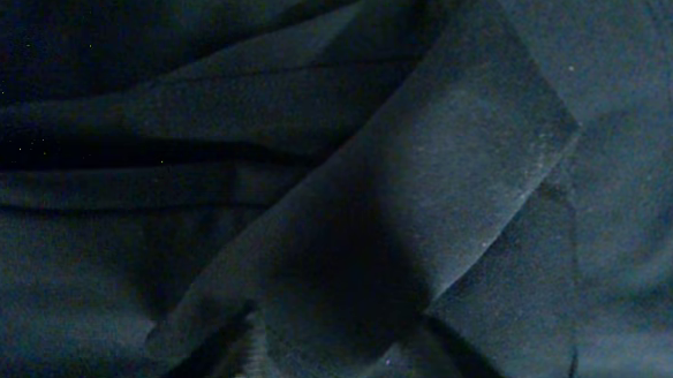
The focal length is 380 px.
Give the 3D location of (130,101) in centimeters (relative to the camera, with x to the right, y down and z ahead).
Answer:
(-5.7, -2.4, 10.3)

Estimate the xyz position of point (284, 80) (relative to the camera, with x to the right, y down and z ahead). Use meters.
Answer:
(-0.015, -0.030, 0.105)

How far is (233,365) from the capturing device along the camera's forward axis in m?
0.075

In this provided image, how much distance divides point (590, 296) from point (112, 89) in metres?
0.161

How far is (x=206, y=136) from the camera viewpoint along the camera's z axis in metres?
0.107

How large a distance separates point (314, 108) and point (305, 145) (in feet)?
0.035

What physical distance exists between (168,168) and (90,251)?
36 mm

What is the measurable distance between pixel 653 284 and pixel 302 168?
0.122 m

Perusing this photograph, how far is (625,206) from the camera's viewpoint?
116mm

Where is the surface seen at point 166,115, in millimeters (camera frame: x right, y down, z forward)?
(-47, -20, 104)

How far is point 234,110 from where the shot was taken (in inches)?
4.14

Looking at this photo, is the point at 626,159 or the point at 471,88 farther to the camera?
the point at 626,159

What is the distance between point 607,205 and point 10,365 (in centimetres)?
19.8

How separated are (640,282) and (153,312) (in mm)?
158

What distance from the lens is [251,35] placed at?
0.334ft

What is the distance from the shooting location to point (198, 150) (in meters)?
0.108

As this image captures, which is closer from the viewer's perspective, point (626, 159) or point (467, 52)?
point (467, 52)

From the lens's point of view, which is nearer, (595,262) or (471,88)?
(471,88)

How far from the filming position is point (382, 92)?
10.5 centimetres

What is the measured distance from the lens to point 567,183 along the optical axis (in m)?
0.114

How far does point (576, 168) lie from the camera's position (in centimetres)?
11.3
